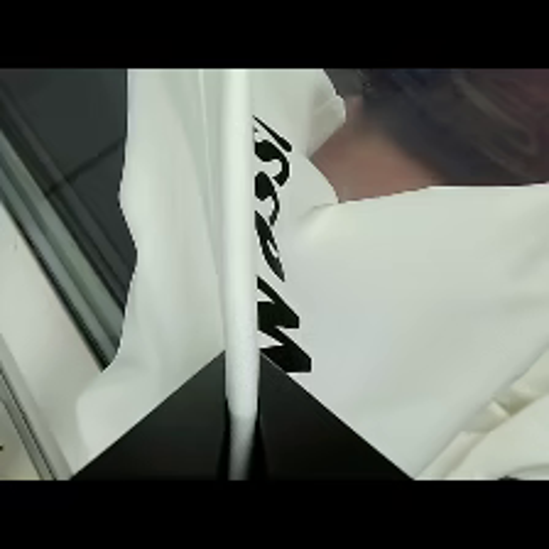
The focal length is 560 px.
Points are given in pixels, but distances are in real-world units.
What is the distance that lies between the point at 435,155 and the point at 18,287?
0.420 m

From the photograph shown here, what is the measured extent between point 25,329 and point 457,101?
1.535 feet

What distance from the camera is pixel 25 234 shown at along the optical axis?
58.4 centimetres

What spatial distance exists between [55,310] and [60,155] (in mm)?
195

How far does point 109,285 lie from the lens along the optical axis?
537 mm

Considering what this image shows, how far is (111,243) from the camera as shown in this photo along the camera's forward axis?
0.559 meters

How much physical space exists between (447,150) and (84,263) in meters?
0.362

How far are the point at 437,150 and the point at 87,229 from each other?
35.0 centimetres

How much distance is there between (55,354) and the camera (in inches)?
20.27

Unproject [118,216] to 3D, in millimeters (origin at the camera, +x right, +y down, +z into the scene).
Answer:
(-121, -90, 573)

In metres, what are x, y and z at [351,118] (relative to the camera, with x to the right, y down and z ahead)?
(0.114, -0.187, 0.566)

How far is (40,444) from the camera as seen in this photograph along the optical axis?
48.1cm

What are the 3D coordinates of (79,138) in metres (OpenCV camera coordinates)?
(-0.177, -0.186, 0.630)

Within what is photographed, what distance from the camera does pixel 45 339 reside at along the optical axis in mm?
523

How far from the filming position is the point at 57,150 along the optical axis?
24.76 inches

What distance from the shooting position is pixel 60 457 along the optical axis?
0.473m

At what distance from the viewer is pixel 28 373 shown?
512mm

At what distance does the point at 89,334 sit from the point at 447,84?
42.3cm
